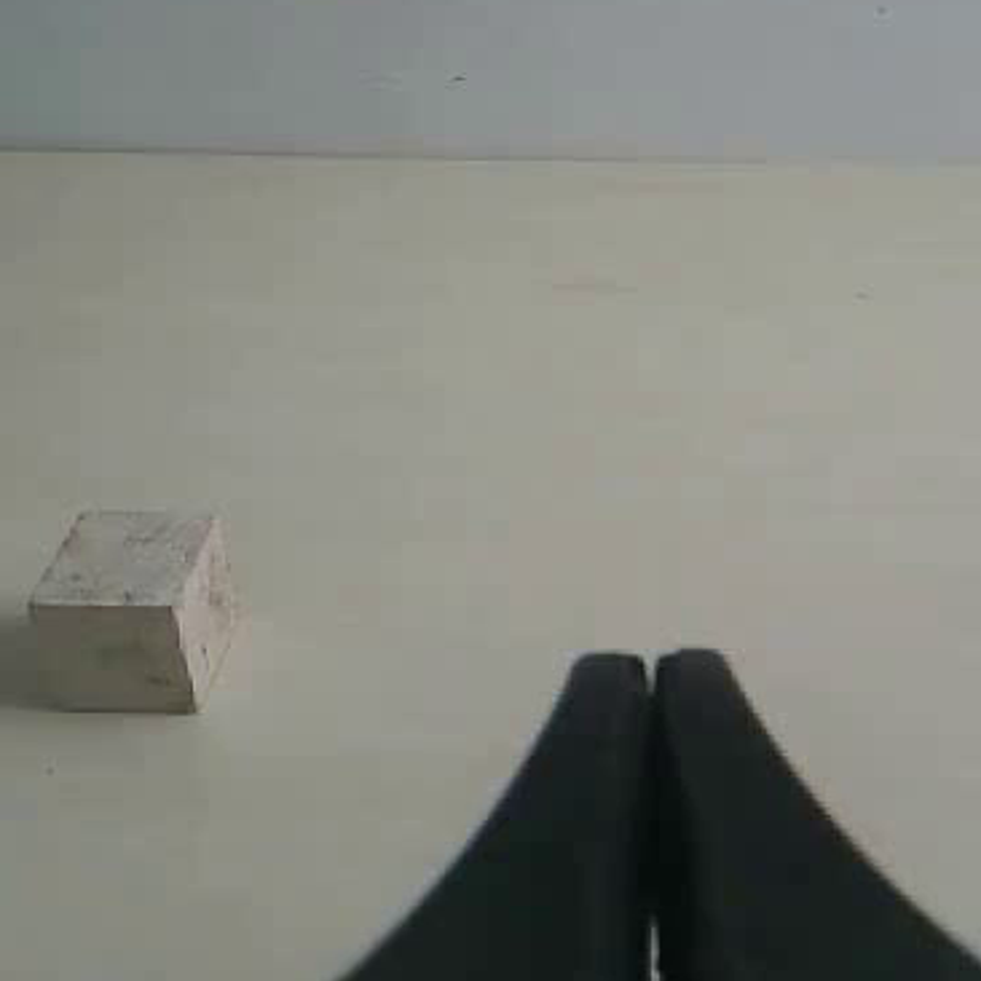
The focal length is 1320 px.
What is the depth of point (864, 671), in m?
0.375
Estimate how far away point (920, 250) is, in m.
0.597
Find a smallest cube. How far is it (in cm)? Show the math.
Location: (135, 615)
Endpoints: (30, 612), (234, 612)
Size in pixels = 234 − 30 = 204 px
Actual size ≈ 5.5 cm
Depth = focal length × actual size / size in pixels = 1320 × 5.5 / 204 = 35.6 cm
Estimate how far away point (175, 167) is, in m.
0.675
